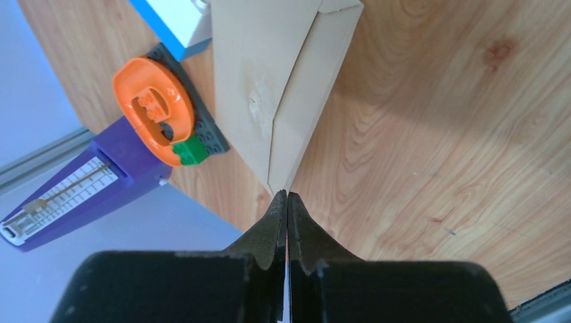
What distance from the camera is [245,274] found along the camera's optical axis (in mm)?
32

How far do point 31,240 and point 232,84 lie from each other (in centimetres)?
30.6

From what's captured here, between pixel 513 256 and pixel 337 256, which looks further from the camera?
pixel 513 256

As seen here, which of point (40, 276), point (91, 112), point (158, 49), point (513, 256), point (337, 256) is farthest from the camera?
point (91, 112)

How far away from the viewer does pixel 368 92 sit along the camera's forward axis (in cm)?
19.9

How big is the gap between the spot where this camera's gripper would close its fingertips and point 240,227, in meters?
0.312

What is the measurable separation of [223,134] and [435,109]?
20.2cm

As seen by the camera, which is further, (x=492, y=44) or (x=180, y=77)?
(x=180, y=77)

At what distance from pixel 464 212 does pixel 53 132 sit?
26.84 inches

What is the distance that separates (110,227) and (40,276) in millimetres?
103

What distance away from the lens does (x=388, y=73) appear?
184mm

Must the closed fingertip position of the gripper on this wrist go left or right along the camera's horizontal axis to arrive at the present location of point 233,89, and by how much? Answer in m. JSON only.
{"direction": "left", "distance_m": 0.046}

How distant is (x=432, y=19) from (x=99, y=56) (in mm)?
399

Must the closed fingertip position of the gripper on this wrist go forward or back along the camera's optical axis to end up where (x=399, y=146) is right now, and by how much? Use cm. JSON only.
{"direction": "forward", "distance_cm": 6.1}

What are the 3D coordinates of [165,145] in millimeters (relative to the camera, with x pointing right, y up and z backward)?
(-158, 24, -365)

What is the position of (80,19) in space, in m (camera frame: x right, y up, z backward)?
(-0.257, 0.177, -0.352)

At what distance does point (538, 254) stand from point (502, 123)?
105 millimetres

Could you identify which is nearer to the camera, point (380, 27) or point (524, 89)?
point (524, 89)

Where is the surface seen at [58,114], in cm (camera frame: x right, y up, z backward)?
(-43.9, 9.5, -54.4)

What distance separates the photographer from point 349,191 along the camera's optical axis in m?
0.265

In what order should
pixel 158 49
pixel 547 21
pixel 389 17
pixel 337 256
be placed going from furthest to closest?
pixel 158 49, pixel 389 17, pixel 547 21, pixel 337 256

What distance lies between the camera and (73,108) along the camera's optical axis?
552 mm

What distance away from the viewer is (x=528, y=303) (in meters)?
0.227

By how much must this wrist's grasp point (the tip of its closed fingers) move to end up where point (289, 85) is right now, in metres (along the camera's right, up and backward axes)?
(0.001, 0.068, -0.037)

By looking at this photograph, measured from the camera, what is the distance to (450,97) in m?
0.172

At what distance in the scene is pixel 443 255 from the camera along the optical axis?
0.812ft

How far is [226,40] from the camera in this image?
219 millimetres
